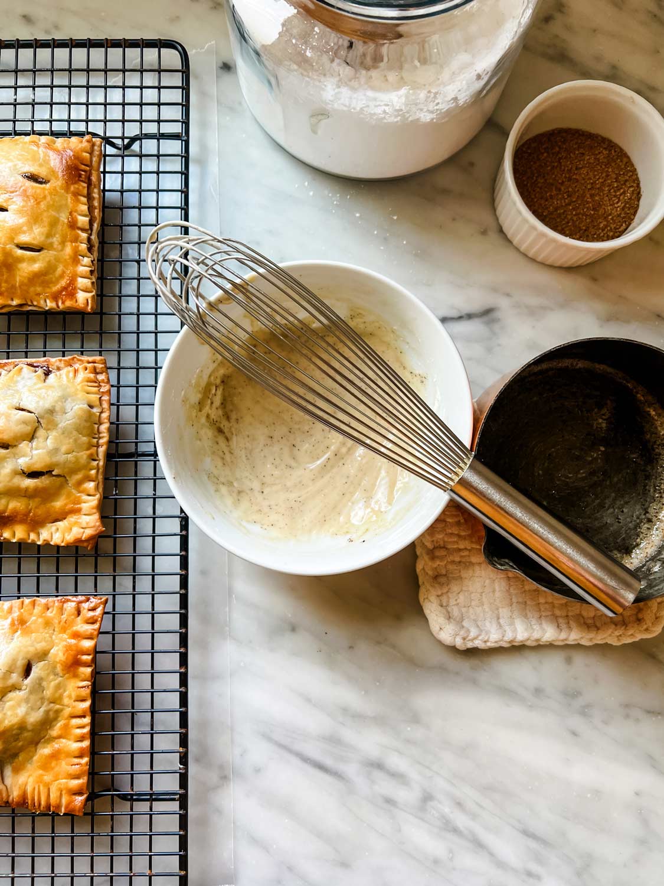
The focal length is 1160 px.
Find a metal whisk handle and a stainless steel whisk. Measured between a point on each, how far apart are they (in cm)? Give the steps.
Metal whisk handle: pixel (547, 538), depth ≈ 51.2 cm
Stainless steel whisk: pixel (355, 391), depth ≈ 57.7 cm
Gap across the image ≈ 10.8 cm
Depth gap = 57.7 - 51.2 = 6.5 cm
Straight-line distance = sqrt(gap across the image^2 + depth gap^2) = sqrt(10.8^2 + 6.5^2) = 12.6 cm
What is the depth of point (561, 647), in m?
0.605
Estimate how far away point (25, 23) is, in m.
0.617
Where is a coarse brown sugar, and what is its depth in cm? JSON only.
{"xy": [578, 183], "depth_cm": 59.5}
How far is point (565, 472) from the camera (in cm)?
59.0
